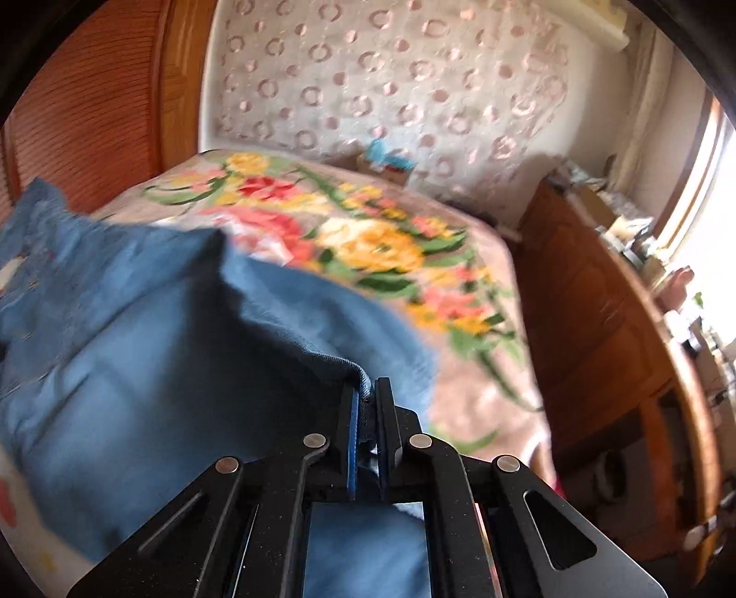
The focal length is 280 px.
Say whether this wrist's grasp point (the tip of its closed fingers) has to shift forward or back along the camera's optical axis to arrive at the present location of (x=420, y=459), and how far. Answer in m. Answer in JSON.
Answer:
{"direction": "back", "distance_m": 0.057}

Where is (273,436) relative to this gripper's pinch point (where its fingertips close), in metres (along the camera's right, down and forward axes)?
(-0.050, 0.029, 0.011)

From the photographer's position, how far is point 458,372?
520mm

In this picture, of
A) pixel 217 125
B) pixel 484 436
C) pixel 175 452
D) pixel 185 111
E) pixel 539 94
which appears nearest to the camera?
pixel 175 452

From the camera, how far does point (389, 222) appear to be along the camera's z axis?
2.898ft

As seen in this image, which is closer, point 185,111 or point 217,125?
point 185,111

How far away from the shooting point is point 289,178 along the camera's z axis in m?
0.939

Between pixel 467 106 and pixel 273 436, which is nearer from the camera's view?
pixel 273 436

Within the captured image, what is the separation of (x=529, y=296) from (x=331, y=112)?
1572 mm

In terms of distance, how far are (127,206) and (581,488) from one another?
5.638ft

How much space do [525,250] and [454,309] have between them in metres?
1.204

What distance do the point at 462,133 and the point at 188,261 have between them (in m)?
1.697

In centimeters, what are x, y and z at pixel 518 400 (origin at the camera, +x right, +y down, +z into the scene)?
(30.0, 17.1, 49.7)

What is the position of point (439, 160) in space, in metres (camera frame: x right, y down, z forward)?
(0.446, -0.911, 1.530)

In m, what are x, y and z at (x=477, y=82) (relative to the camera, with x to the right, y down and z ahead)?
(0.625, -1.289, 1.149)

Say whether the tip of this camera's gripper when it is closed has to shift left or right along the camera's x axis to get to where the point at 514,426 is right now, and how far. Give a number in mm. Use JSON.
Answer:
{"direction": "right", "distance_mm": 270}

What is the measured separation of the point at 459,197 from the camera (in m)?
1.623

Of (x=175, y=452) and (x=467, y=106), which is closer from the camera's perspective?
(x=175, y=452)

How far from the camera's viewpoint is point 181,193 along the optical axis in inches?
28.02

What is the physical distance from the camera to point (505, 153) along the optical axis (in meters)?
1.380

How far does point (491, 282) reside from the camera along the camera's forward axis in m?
0.800

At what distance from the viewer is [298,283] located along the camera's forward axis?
0.215 m

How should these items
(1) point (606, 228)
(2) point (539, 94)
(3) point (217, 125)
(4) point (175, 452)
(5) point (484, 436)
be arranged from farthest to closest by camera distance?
1. (3) point (217, 125)
2. (2) point (539, 94)
3. (1) point (606, 228)
4. (5) point (484, 436)
5. (4) point (175, 452)

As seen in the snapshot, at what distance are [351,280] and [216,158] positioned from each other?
87.7 cm

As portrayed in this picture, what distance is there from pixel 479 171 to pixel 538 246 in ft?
1.848

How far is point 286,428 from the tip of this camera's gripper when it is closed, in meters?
0.052

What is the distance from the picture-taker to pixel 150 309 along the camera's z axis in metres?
0.170
